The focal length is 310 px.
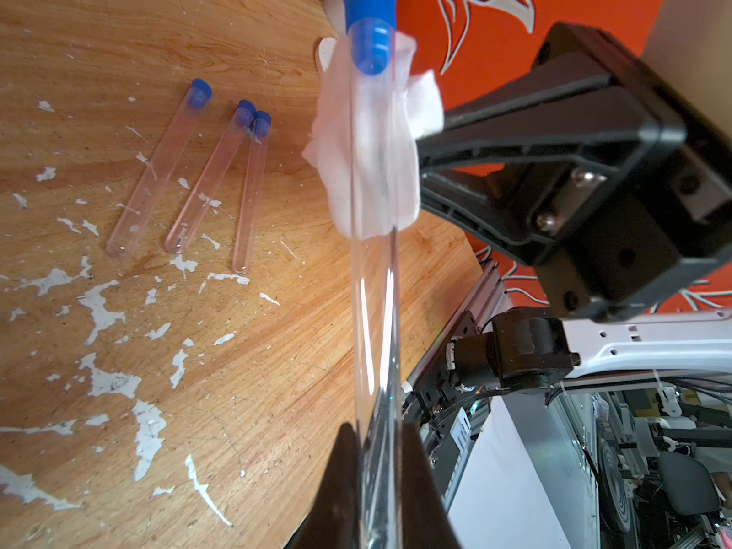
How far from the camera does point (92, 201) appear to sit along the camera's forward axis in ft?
0.664

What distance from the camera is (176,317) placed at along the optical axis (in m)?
0.215

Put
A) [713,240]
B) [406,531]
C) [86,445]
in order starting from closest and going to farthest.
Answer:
[406,531] < [713,240] < [86,445]

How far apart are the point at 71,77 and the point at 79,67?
0.036 feet

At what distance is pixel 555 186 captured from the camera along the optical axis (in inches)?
4.36

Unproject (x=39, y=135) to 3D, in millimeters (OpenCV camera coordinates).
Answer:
(-195, -78, 194)

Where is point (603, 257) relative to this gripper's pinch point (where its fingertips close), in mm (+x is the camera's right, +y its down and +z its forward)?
(86, -54, 18)

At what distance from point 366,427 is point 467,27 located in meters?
0.689

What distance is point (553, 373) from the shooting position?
0.332 metres

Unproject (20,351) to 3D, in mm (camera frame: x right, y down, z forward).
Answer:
(-171, 36, 165)

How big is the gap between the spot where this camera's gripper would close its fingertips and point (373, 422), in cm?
0.8

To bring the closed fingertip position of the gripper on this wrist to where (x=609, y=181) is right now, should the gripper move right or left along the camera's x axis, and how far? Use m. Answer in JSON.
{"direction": "right", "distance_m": 0.077}

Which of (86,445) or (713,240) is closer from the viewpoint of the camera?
(713,240)

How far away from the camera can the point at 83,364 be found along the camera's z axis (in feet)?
0.587

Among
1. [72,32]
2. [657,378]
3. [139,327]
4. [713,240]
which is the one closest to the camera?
[713,240]

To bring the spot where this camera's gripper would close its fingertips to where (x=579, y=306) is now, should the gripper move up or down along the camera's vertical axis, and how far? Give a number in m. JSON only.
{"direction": "up", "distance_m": 0.035}

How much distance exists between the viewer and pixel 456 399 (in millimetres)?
402

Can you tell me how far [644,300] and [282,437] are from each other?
0.238 metres

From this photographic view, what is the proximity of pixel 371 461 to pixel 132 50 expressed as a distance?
0.324m

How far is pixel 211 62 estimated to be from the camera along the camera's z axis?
11.69 inches

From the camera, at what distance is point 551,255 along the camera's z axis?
0.128m

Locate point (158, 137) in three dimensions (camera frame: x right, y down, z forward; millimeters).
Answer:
(-157, -98, 242)

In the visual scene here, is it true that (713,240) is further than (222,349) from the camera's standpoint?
No

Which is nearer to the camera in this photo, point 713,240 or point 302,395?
point 713,240

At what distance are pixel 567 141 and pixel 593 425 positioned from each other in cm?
105.1

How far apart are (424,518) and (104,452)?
19.2 cm

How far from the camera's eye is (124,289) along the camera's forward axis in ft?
0.657
